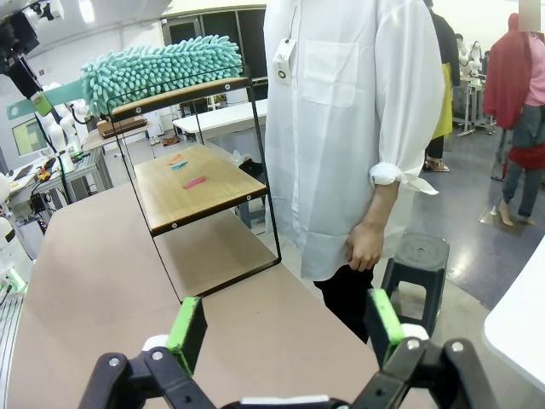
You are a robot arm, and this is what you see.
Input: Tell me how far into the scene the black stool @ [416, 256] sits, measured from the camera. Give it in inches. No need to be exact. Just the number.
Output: 47
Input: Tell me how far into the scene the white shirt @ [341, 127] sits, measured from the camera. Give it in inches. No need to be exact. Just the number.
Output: 24
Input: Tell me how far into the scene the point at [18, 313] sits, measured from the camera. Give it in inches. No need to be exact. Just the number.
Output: 28
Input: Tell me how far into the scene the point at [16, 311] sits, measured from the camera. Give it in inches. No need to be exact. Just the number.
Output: 28
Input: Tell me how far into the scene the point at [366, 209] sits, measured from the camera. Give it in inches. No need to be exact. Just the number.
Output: 27
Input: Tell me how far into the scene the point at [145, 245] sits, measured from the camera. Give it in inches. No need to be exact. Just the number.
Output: 28
